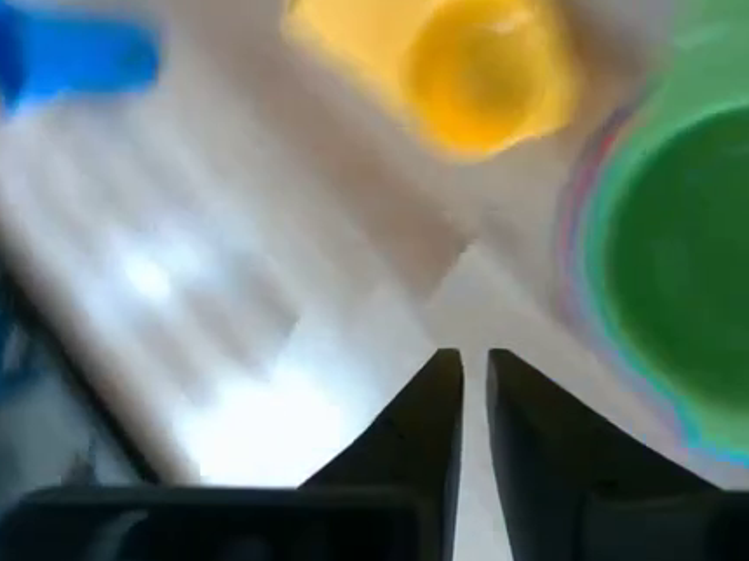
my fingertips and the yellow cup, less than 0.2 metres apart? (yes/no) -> Yes
